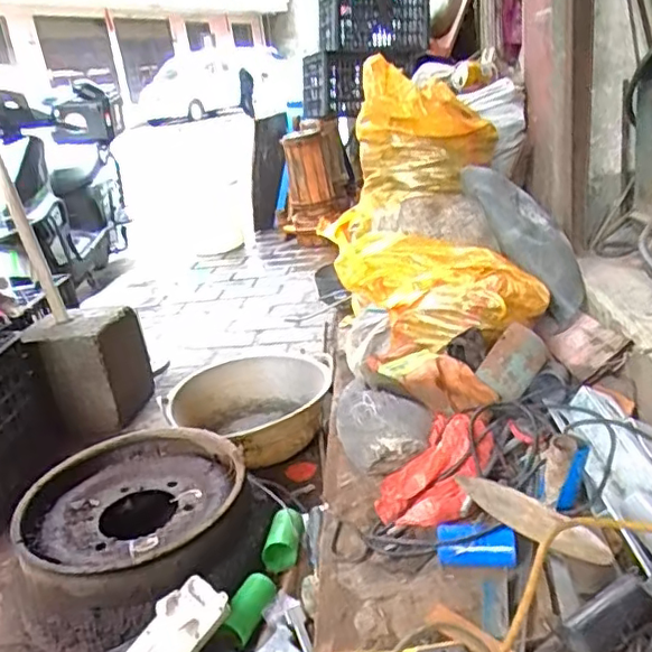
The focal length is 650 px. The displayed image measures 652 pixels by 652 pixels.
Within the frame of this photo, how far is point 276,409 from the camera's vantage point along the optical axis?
5.683ft

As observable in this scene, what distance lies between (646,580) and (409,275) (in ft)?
2.604

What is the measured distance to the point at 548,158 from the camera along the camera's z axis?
1.575m

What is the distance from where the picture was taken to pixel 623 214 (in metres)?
1.511

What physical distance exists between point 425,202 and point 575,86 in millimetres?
429

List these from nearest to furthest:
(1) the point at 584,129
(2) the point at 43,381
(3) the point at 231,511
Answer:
(3) the point at 231,511 < (1) the point at 584,129 < (2) the point at 43,381

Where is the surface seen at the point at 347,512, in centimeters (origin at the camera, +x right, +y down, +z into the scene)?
(3.4, 29.4, 102.9)

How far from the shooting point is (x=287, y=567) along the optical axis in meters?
1.129

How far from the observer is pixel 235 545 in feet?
3.687

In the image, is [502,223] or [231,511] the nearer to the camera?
[231,511]

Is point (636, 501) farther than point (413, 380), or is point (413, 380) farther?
point (413, 380)

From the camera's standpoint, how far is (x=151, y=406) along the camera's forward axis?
1.915 meters

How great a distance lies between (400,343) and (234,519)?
0.445m

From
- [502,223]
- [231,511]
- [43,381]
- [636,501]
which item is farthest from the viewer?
[43,381]

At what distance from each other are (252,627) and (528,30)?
1.555 metres

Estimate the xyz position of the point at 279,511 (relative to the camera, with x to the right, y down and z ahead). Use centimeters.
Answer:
(-8.7, 34.7, 122.5)

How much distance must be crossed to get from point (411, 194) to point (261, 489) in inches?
28.69

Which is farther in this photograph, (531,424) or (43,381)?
(43,381)

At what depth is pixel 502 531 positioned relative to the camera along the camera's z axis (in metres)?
0.836

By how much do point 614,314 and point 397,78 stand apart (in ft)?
2.681

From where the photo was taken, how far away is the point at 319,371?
1.644 metres

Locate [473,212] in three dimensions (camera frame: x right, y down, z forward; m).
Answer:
(0.310, -0.239, 1.376)

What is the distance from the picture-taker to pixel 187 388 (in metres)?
1.688
